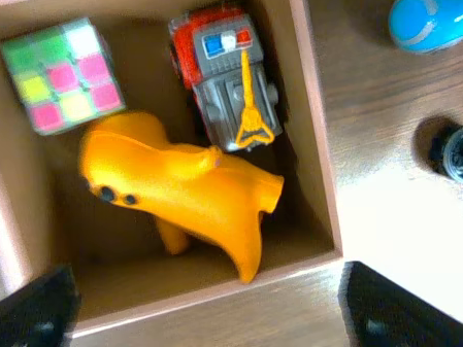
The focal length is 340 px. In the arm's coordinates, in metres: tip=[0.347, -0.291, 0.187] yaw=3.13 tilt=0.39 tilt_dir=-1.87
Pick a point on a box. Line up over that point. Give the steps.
Box: pixel (52, 227)
Spot straight below the gripper: (189, 199)
Error right in the image ≈ -0.097 m
Error up in the image ≈ -0.025 m
Image right, in the arm's axes = (cos(yaw), sin(yaw)) = (cos(3.13), sin(3.13)) = (-1.000, 0.012)
Image up, in the arm's axes = (-sin(yaw), cos(yaw)) = (-0.012, -1.000)
Move = error right × image right + error up × image up = -0.097 × (-1.000, 0.012) + (-0.025) × (-0.012, -1.000) = (0.097, 0.024) m
New position = tip + move = (0.347, -0.291) + (0.097, 0.024) = (0.444, -0.267) m
Length of the move = √(0.097² + 0.024²) = 0.100 m
Already lined up (within 0.02 m)? 0.100 ≥ 0.02, so no
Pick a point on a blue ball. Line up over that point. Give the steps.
Blue ball: pixel (436, 11)
Spot straight below the gripper: (189, 199)
Error right in the image ≈ 0.183 m
Error up in the image ≈ 0.136 m
Image right, in the arm's axes = (cos(yaw), sin(yaw)) = (cos(3.13), sin(3.13)) = (-1.000, 0.012)
Image up, in the arm's axes = (-sin(yaw), cos(yaw)) = (-0.012, -1.000)
Move = error right × image right + error up × image up = 0.183 × (-1.000, 0.012) + 0.136 × (-0.012, -1.000) = (-0.185, -0.134) m
New position = tip + move = (0.347, -0.291) + (-0.185, -0.134) = (0.162, -0.425) m
Length of the move = √((-0.185)² + (-0.134)²) = 0.228 m
Already lined up (within 0.02 m)? 0.228 ≥ 0.02, so no
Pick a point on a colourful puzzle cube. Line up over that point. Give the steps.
Colourful puzzle cube: pixel (57, 58)
Spot straight below the gripper: (189, 199)
Error right in the image ≈ -0.084 m
Error up in the image ≈ 0.090 m
Image right, in the arm's axes = (cos(yaw), sin(yaw)) = (cos(3.13), sin(3.13)) = (-1.000, 0.012)
Image up, in the arm's axes = (-sin(yaw), cos(yaw)) = (-0.012, -1.000)
Move = error right × image right + error up × image up = -0.084 × (-1.000, 0.012) + 0.090 × (-0.012, -1.000) = (0.083, -0.091) m
New position = tip + move = (0.347, -0.291) + (0.083, -0.091) = (0.430, -0.382) m
Length of the move = √(0.083² + (-0.091)²) = 0.123 m
Already lined up (within 0.02 m)? 0.123 ≥ 0.02, so no
